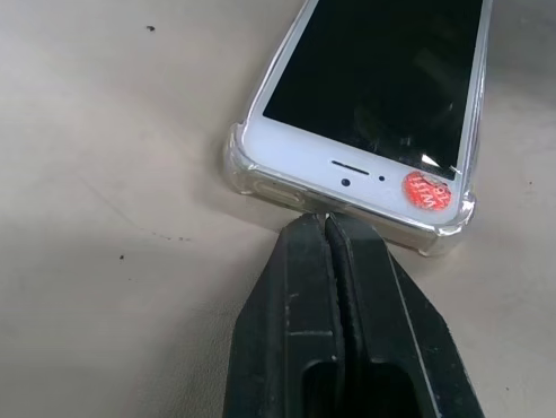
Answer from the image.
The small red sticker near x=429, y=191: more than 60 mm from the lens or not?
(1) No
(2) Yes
2
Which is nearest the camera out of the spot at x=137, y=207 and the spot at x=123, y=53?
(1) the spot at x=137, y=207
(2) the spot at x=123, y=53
1
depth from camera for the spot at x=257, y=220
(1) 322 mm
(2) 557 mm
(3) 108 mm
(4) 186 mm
3
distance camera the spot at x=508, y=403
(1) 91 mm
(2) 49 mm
1
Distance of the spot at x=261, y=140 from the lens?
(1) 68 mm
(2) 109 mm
2
